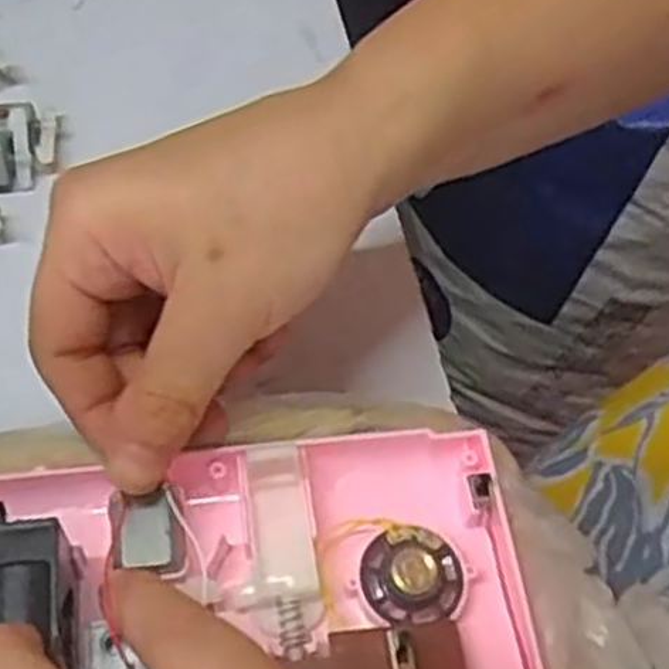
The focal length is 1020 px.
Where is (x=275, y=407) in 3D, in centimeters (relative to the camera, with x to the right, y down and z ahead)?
(-1.8, 2.2, 30.7)

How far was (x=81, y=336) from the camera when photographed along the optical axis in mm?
279

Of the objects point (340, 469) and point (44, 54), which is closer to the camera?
point (340, 469)

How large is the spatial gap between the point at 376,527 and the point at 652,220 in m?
0.45

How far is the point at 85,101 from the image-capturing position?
430 mm

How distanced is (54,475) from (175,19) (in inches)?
9.76

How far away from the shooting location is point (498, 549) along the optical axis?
29.7cm

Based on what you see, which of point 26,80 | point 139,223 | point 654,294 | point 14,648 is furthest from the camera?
point 654,294

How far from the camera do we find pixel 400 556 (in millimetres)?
292

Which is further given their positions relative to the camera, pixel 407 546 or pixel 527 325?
pixel 527 325

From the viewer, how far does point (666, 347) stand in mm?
797

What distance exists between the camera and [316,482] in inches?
12.09

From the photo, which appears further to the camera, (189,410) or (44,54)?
(44,54)

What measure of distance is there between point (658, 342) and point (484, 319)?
5.22 inches

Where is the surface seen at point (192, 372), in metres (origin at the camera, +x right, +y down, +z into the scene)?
(-0.037, 0.010, 0.266)

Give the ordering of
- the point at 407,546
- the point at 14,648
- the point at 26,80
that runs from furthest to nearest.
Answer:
the point at 26,80 > the point at 407,546 > the point at 14,648

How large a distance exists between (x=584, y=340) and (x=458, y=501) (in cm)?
52.0

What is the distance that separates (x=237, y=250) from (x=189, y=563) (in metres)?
0.09

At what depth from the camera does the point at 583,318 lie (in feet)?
2.56

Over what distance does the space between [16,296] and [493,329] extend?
1.745ft

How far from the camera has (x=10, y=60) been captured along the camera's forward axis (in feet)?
1.39

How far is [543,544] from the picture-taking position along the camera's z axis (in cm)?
29.7

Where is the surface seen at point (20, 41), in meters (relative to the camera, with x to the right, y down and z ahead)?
(-0.140, -0.131, 0.440)
